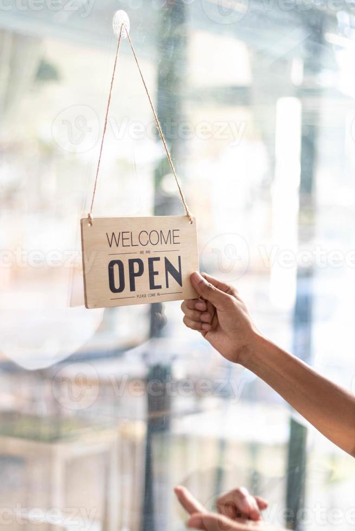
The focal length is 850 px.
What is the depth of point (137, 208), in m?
1.77
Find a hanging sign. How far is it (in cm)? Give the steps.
Location: (137, 240)
Endpoints: (124, 12), (139, 303)
Span in the image = √((139 − 124)² + (303 − 12)²) = 291 px
Real span ≈ 49.0 cm
Distance from the camera = focal length × real span ÷ span in the image = 850 × 49.0 ÷ 291 = 143.1 cm
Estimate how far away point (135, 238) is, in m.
1.43
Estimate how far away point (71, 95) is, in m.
1.68
